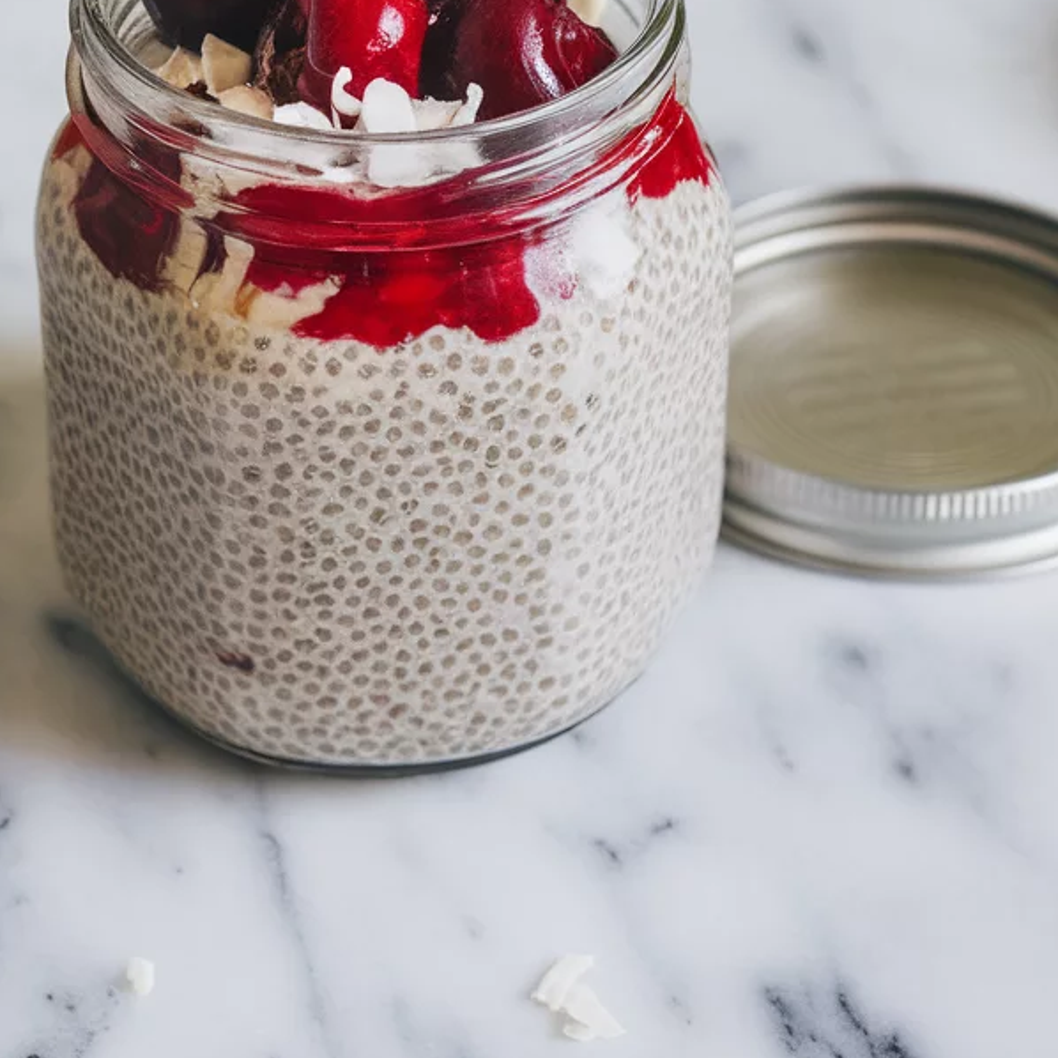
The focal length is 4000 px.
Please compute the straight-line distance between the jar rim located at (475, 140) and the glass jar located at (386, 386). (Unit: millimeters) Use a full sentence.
The Euclidean distance from the jar rim located at (475, 140) to the glass jar located at (386, 386) measures 32 mm.

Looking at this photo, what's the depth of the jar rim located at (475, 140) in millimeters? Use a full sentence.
The jar rim located at (475, 140) has a depth from the camera of 468 mm.

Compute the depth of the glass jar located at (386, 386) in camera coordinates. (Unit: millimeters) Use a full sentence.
The glass jar located at (386, 386) has a depth from the camera of 475 mm.

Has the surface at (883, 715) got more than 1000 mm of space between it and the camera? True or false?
false

